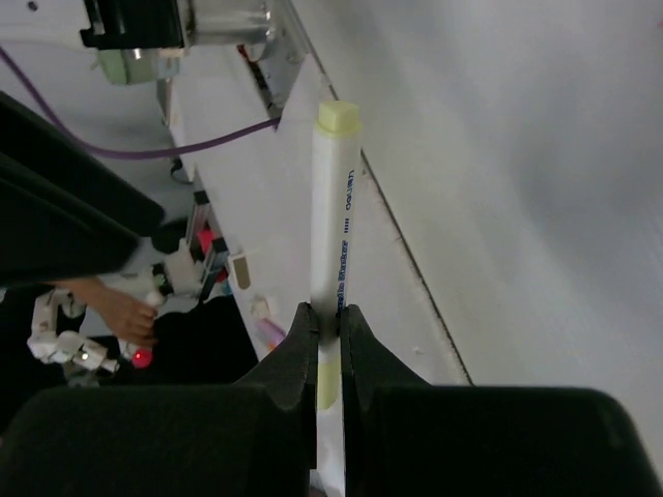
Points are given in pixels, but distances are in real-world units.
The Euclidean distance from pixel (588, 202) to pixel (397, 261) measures 16.6 cm.
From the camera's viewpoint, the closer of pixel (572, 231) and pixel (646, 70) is pixel (646, 70).
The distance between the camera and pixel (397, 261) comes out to 34.7 cm.
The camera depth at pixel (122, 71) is 68.9 cm.
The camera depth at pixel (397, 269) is 35.0 cm.
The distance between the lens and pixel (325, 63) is 36.4 cm.
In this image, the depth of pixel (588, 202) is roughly 20.4 cm.
